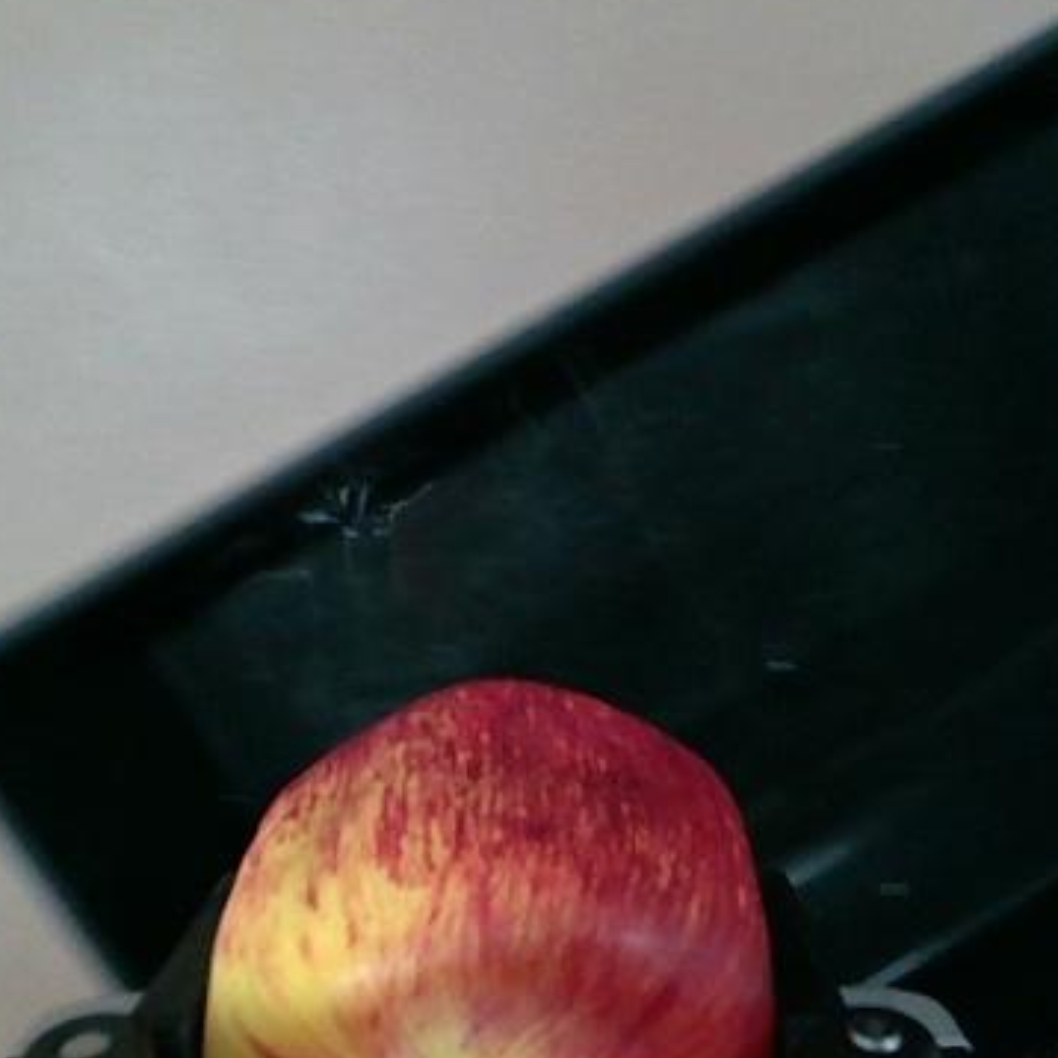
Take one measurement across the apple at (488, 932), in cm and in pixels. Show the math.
Real span ≈ 5.9 cm
Edges: (217, 932), (766, 932)
Span in the image = 766 − 217 = 549 px
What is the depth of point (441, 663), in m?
0.32
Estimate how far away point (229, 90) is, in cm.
30.0
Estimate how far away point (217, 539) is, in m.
0.28
